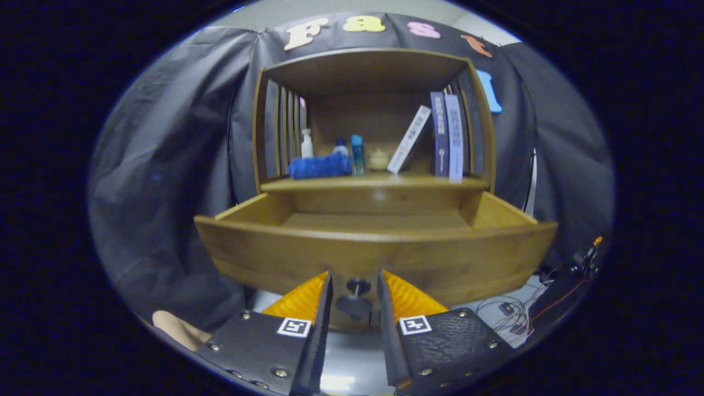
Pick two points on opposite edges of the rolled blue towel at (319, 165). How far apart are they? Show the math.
Actual size ≈ 16.5 cm
Edges: (288, 168), (350, 163)
Size in the image = √((350 - 288)² + (168 - 163)²) = 62 px
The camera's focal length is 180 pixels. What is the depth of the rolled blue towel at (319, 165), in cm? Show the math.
Depth = focal length · actual size / size in the image = 180 · 16.5 / 62 = 47.9 cm
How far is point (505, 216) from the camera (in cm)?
23.1
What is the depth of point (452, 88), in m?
0.384
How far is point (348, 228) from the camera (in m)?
0.416
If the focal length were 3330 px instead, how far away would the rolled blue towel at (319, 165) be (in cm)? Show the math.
Depth = focal length · actual size / size in the image = 3330 · 16.5 / 62 = 886.2 cm
